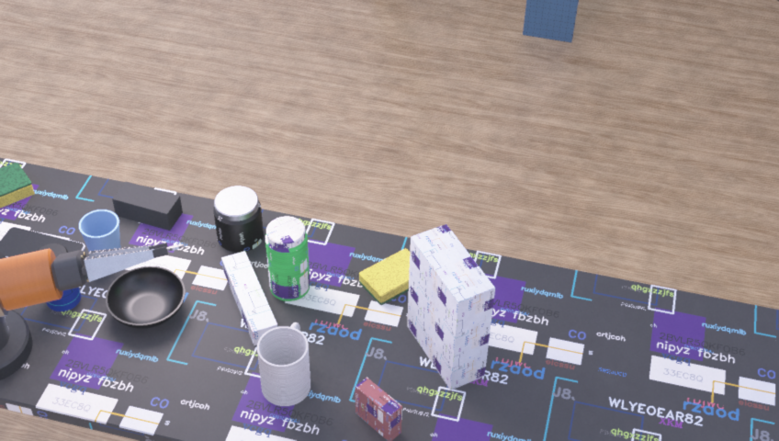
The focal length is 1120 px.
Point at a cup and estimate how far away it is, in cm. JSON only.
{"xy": [100, 230], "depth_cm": 201.1}
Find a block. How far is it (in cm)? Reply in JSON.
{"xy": [147, 206], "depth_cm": 206.8}
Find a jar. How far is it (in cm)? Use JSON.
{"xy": [287, 258], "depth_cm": 188.4}
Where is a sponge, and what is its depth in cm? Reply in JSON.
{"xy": [388, 277], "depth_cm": 197.5}
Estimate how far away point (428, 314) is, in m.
1.82
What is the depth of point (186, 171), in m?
3.33
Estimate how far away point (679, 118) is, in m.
3.54
